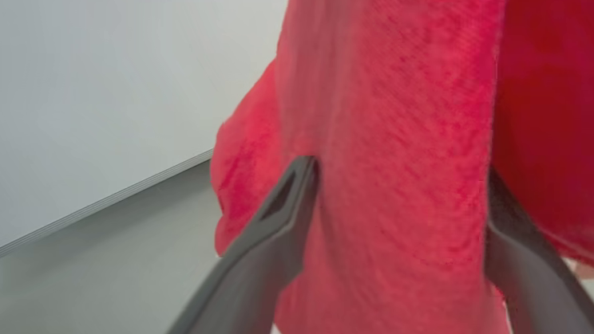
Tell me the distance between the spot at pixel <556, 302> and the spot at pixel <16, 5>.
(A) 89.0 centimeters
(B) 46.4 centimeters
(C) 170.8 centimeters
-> (B) 46.4 centimeters
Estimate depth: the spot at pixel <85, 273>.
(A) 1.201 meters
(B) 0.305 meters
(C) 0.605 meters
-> (C) 0.605 meters
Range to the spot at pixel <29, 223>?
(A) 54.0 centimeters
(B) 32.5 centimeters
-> (A) 54.0 centimeters
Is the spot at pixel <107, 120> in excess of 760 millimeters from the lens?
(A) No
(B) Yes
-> (A) No
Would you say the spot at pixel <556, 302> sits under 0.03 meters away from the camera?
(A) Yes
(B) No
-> (B) No
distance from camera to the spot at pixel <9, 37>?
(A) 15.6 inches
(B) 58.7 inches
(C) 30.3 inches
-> (A) 15.6 inches
